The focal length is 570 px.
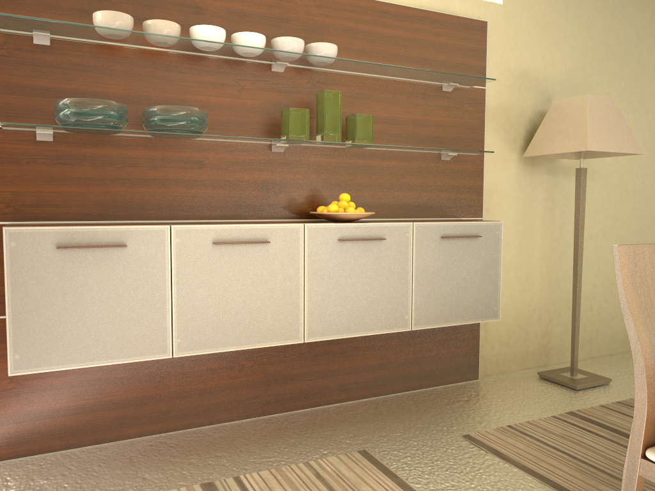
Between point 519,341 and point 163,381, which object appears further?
point 519,341

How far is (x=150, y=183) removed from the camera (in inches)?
105

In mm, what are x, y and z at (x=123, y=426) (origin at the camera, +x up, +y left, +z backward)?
(-860, 966, -2689)

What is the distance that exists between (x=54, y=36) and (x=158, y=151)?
633mm

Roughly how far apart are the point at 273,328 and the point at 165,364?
584mm

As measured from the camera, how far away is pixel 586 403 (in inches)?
127

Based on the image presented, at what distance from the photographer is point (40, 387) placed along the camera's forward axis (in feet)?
8.27

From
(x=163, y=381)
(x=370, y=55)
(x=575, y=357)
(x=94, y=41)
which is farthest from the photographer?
(x=575, y=357)

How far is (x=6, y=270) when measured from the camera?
213 cm

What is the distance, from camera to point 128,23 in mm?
2390

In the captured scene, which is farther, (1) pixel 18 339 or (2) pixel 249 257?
(2) pixel 249 257

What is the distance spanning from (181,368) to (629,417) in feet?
7.74

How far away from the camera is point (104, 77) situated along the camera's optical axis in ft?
8.37

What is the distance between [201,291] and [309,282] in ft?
1.69

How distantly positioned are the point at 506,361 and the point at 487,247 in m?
1.05

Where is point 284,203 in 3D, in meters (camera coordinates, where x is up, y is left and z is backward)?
(0.22, 0.23, -2.98)

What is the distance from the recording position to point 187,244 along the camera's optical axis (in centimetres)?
242

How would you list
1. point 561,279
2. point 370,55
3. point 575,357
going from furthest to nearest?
point 561,279
point 575,357
point 370,55

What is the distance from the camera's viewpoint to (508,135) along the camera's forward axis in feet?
12.1

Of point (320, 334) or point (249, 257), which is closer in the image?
point (249, 257)

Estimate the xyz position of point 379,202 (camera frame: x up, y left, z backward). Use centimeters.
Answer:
(25, -30, -324)

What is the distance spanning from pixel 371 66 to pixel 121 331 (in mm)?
1763

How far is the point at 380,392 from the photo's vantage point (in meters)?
3.33
